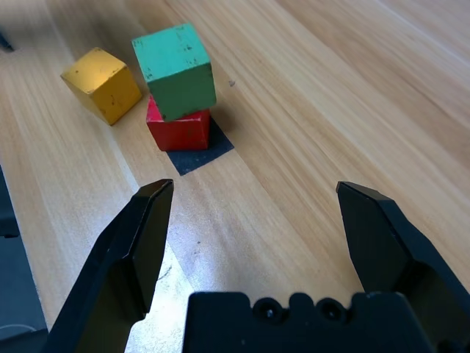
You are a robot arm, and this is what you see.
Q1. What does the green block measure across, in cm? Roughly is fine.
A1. 4 cm

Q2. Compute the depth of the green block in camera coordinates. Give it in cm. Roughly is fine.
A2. 18 cm

